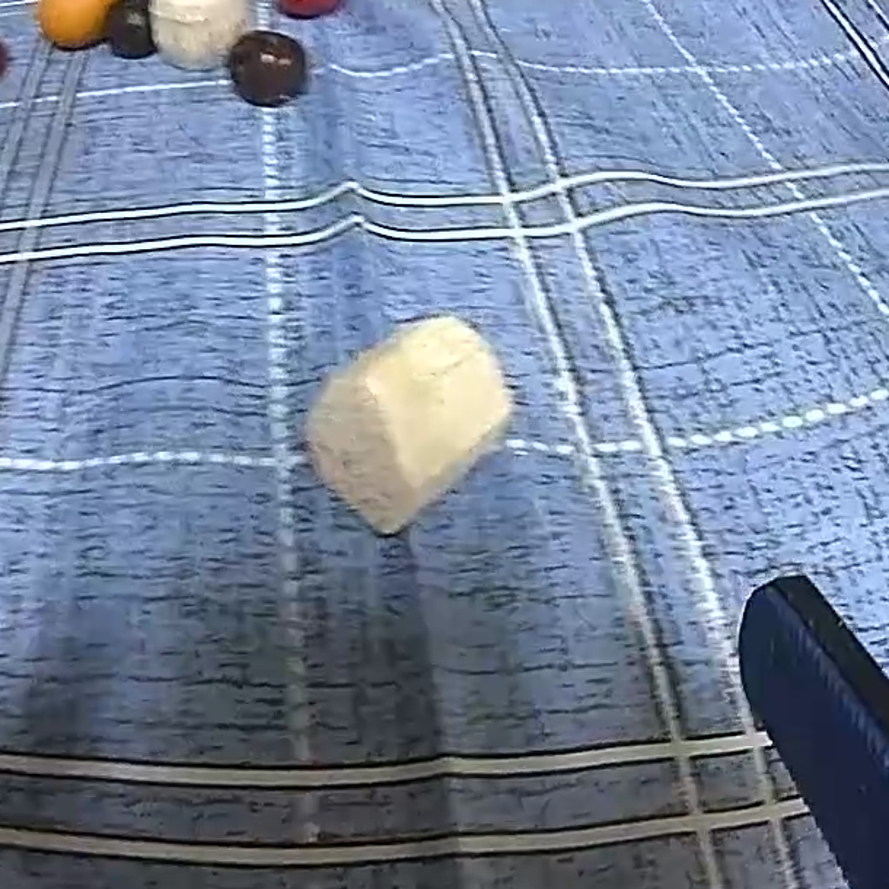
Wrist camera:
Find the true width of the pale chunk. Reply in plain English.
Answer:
The breadth of the pale chunk is about 4.3 centimeters.
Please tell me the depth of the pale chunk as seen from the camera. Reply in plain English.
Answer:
Seen from the camera, the pale chunk lies at a depth of 17.0 centimeters.
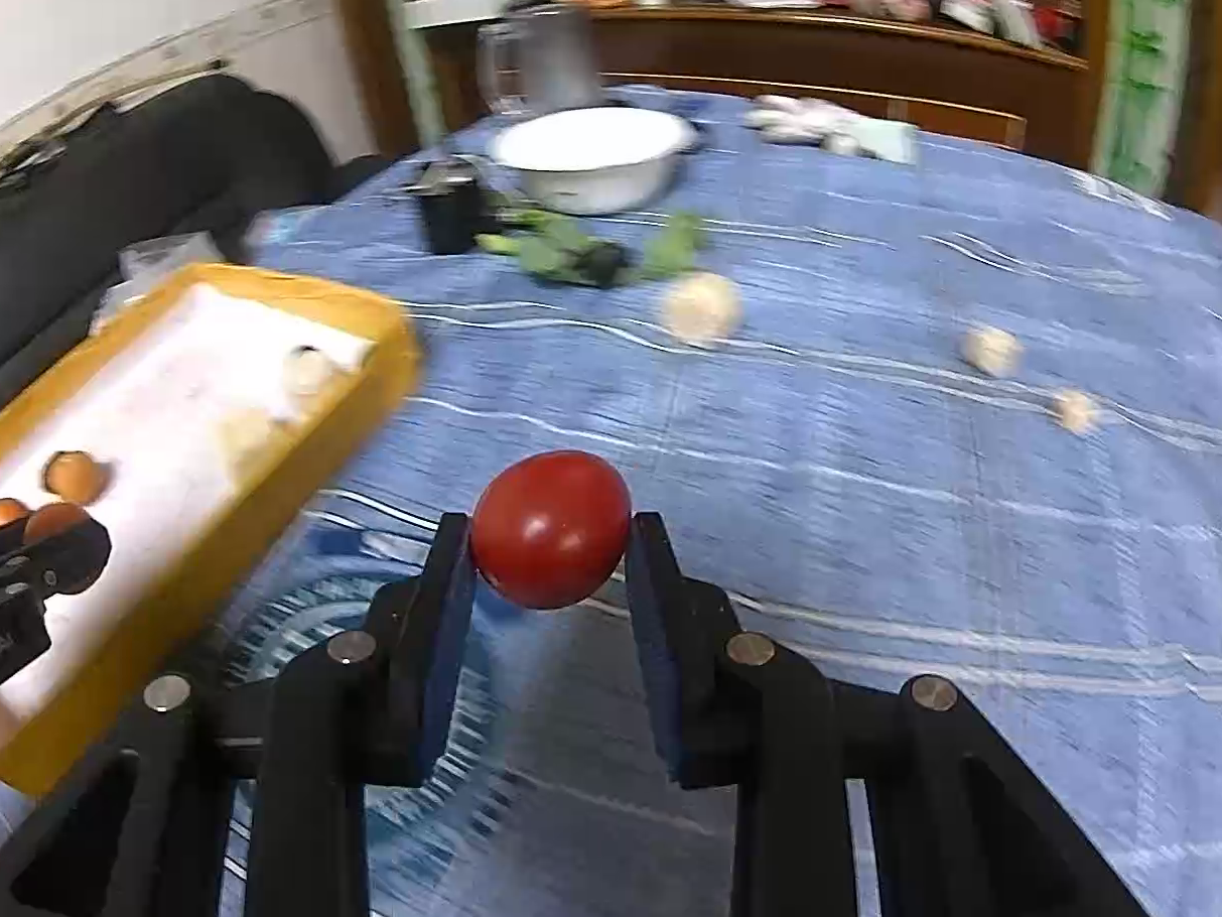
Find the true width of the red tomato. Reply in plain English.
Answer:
The breadth of the red tomato is about 2.9 centimeters.
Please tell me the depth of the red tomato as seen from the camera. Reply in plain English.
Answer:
Seen from the camera, the red tomato lies at a depth of 10.7 centimeters.
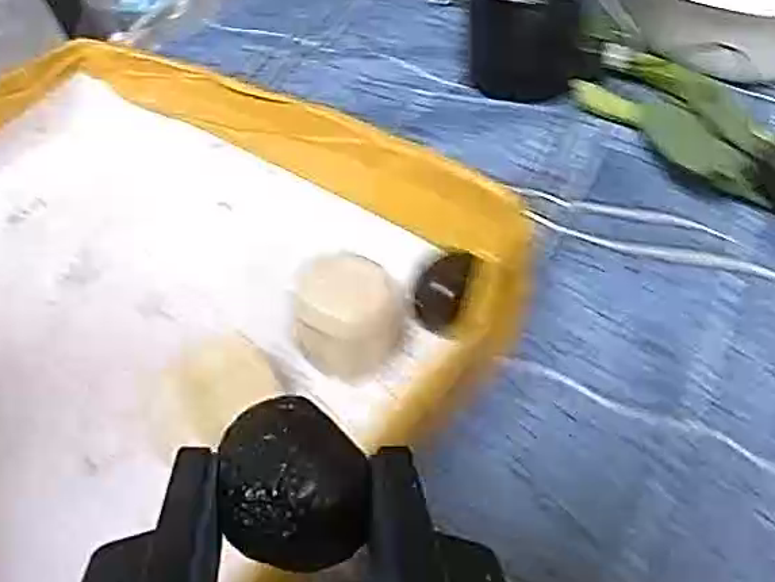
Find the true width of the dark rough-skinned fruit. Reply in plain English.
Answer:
The breadth of the dark rough-skinned fruit is about 2.1 centimeters.
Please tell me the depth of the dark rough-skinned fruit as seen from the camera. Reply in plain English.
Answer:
Seen from the camera, the dark rough-skinned fruit lies at a depth of 11.0 centimeters.
